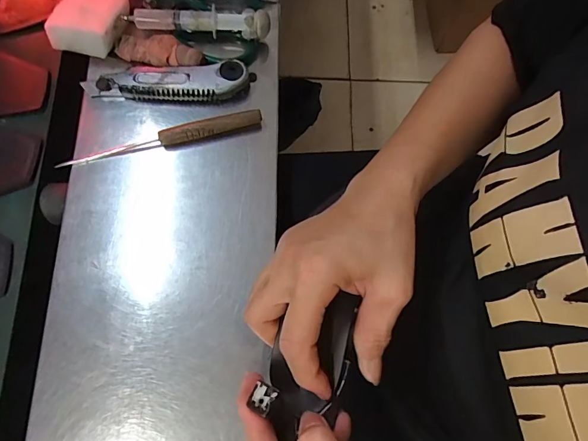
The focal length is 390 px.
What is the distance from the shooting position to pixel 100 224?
1.197 ft

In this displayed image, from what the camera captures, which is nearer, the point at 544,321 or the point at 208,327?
the point at 544,321

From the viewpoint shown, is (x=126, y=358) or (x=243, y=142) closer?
(x=126, y=358)

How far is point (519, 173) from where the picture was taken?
0.21 meters

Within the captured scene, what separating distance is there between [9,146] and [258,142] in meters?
0.25

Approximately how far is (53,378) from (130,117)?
0.25m

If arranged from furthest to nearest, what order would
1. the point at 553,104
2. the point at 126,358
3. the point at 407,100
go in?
the point at 407,100 > the point at 126,358 > the point at 553,104

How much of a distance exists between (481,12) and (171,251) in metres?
1.36

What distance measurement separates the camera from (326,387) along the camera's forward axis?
9.03 inches

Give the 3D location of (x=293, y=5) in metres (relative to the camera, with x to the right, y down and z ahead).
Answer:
(-0.003, -0.765, 1.400)

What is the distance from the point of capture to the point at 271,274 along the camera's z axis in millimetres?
245

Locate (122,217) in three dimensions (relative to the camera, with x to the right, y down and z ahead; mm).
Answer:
(-161, -3, 369)

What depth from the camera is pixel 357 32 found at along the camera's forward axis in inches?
55.89

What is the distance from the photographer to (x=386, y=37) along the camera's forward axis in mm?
1429

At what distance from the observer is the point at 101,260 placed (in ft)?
1.17

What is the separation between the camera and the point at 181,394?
1.072 feet

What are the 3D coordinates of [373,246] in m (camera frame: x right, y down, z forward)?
(0.046, 0.015, 0.228)

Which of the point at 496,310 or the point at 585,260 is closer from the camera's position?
the point at 585,260

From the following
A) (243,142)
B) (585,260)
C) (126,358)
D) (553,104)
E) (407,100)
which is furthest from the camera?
(407,100)

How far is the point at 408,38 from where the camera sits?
141.5cm

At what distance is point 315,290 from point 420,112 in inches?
6.66

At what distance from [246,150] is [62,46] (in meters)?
0.21

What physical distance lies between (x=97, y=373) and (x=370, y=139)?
1.17 m
